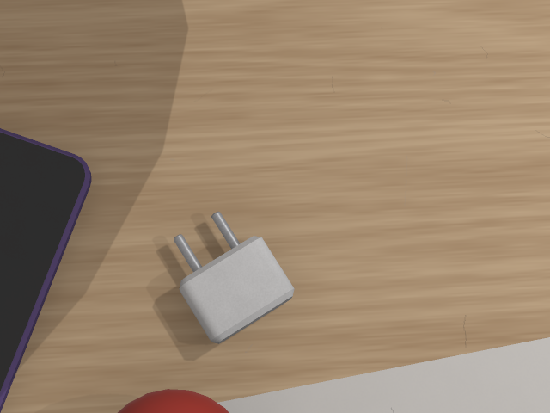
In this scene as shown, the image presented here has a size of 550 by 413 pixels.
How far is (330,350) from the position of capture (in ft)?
1.41

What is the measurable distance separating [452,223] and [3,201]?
7.72 inches

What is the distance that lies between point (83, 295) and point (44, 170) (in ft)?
0.18

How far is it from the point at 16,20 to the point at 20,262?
113 mm

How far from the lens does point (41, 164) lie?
430 mm

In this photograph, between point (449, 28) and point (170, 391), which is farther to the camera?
point (449, 28)

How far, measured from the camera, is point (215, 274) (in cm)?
41.6

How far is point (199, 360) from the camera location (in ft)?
1.40

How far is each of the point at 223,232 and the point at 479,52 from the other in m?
0.15

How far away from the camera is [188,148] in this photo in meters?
0.45

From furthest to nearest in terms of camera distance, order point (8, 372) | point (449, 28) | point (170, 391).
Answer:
point (449, 28) → point (8, 372) → point (170, 391)

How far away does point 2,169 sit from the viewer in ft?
1.41

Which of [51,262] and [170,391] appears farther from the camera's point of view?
[51,262]

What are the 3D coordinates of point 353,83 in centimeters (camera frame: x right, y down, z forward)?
(3.6, -5.6, 45.6)

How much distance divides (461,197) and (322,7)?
0.11 metres

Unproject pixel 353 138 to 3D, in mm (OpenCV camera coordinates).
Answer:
(35, -31, 450)

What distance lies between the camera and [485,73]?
1.512ft

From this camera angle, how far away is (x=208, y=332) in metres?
0.41

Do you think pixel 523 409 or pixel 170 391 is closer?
pixel 170 391

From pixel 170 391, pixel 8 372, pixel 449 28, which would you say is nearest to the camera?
pixel 170 391

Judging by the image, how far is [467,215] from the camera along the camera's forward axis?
1.463 ft

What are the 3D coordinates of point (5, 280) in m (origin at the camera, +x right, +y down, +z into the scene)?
(-0.113, 0.031, 0.419)

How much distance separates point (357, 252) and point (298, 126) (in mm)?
63
